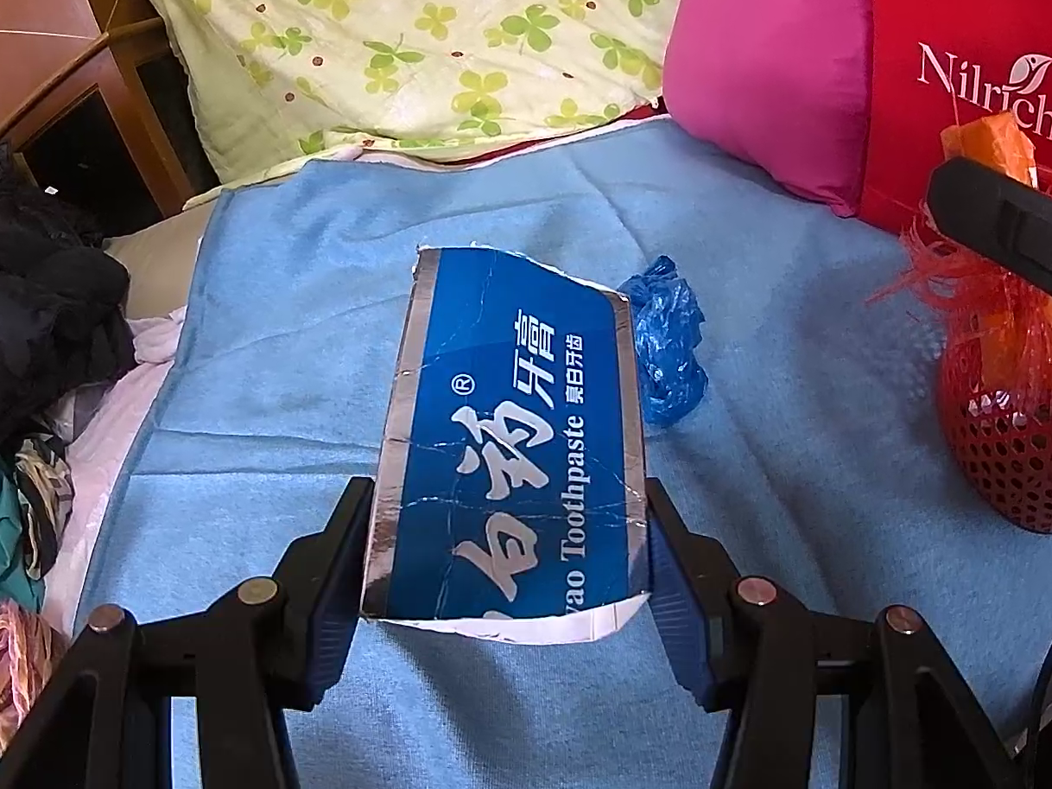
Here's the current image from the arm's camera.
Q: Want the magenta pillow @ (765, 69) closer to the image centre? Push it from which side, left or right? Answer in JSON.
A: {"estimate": "right"}
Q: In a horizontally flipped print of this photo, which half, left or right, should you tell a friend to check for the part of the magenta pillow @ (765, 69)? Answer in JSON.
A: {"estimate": "left"}
